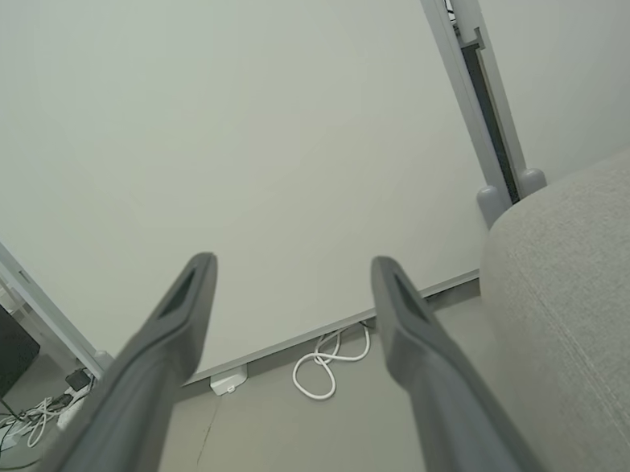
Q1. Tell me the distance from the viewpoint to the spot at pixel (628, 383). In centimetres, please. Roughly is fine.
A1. 23 centimetres

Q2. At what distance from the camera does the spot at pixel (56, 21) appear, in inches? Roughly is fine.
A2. 25 inches

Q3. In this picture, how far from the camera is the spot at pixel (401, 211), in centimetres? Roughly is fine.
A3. 76 centimetres

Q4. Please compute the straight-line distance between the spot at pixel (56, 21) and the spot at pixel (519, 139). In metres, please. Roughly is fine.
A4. 0.80 metres

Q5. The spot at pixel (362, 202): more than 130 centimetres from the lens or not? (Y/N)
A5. N

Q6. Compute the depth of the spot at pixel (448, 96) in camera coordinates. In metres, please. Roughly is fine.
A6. 0.67 metres

